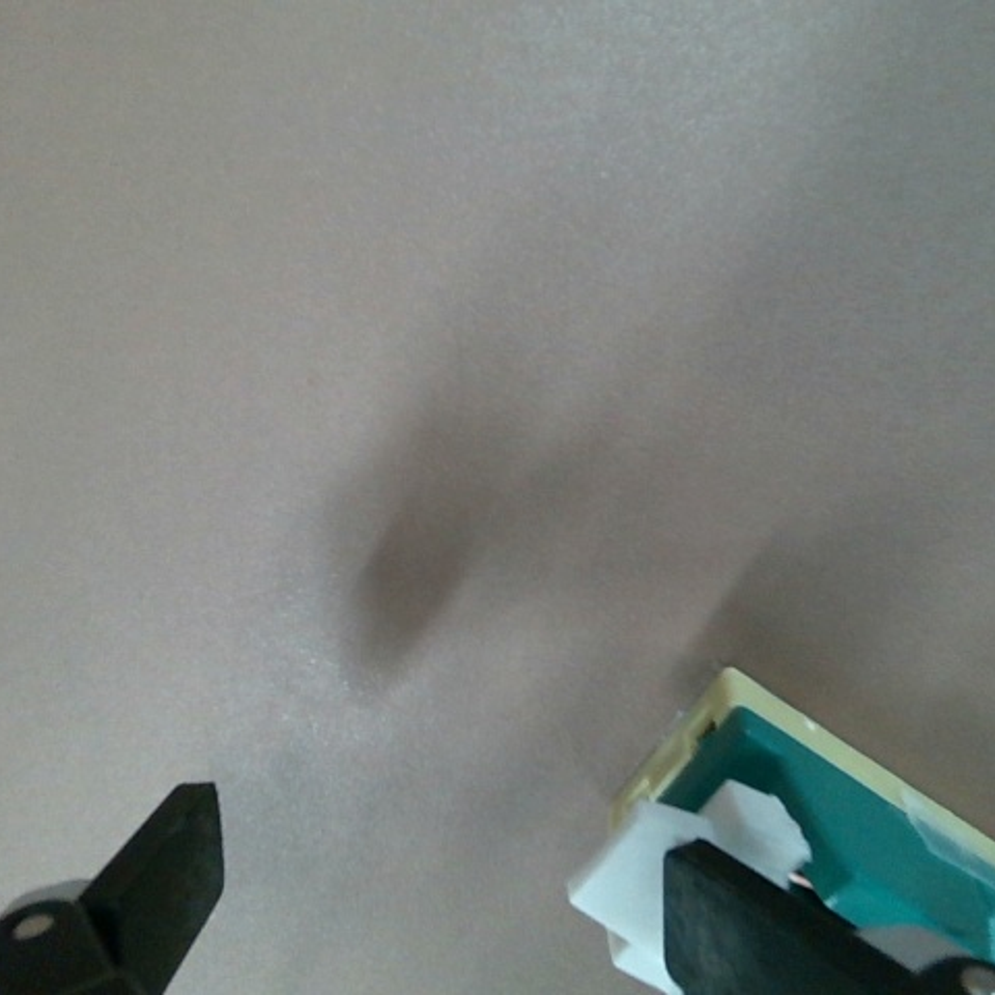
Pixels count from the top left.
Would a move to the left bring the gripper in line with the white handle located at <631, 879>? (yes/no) No
